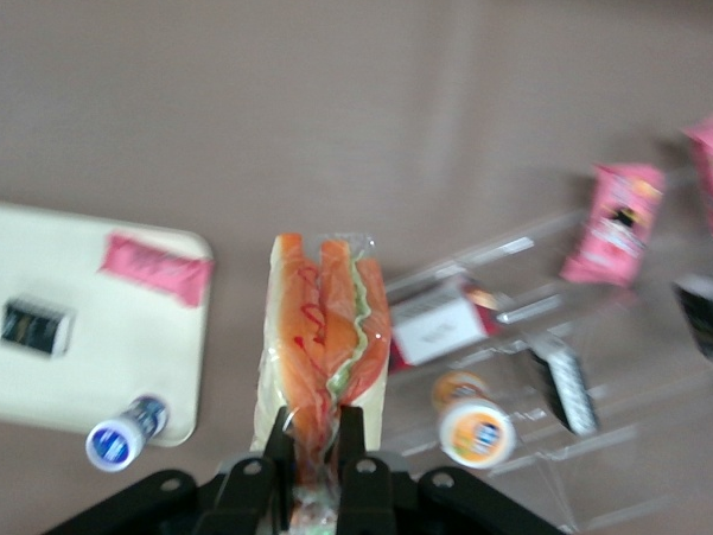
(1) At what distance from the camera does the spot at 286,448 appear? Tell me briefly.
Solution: Around 13 centimeters.
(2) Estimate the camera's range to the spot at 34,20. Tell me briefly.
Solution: Looks like 53 centimeters.
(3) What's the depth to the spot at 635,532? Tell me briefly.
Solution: Approximately 55 centimeters.
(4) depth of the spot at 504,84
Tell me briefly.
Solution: Approximately 50 centimeters.
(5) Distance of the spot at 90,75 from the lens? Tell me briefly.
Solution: Roughly 53 centimeters.
